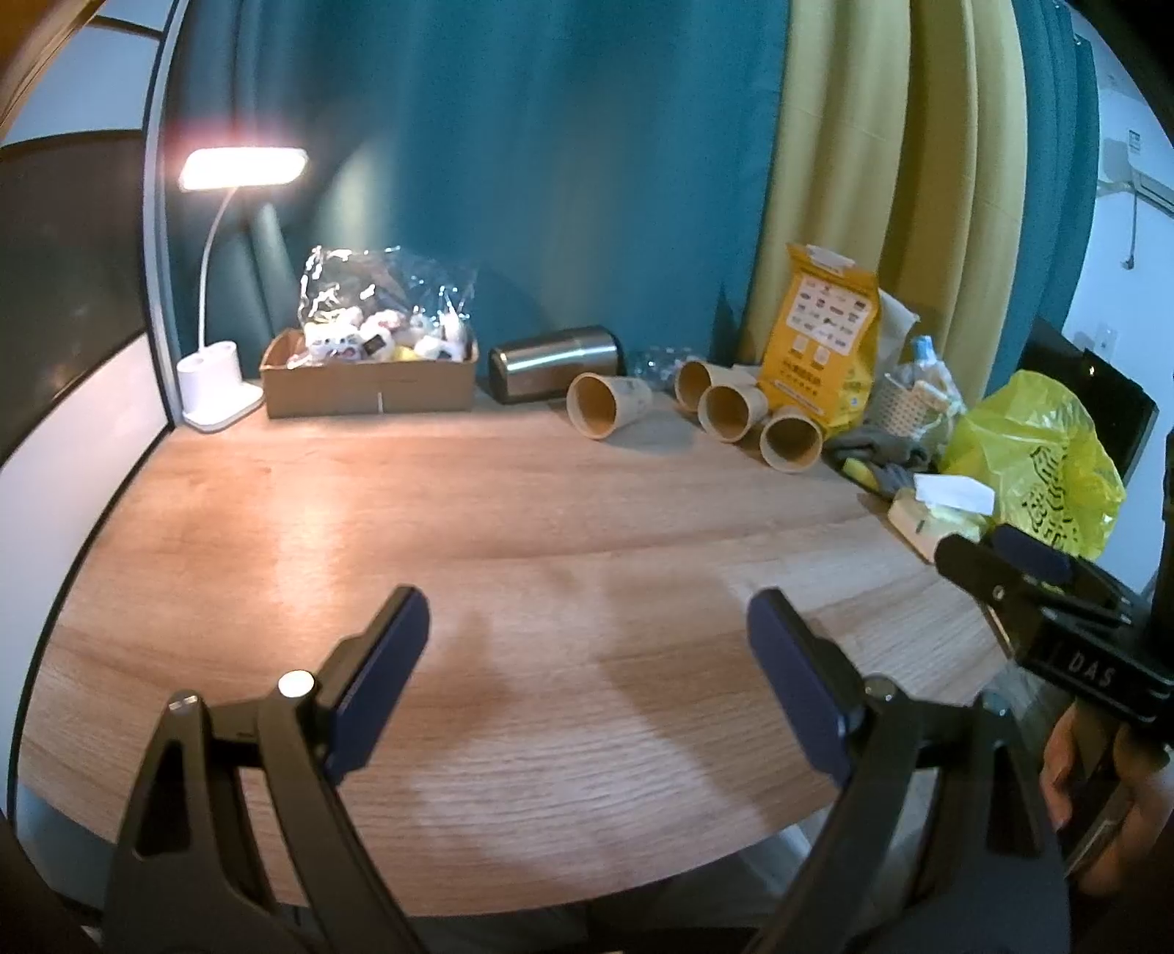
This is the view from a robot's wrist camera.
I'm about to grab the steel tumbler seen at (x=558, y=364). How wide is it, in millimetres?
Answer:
It's about 79 mm across.
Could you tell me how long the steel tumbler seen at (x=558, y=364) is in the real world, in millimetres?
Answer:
About 171 mm, I think.
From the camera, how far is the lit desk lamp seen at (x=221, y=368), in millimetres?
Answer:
Close to 395 mm.
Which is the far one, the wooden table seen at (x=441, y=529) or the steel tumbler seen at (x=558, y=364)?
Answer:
That would be the steel tumbler.
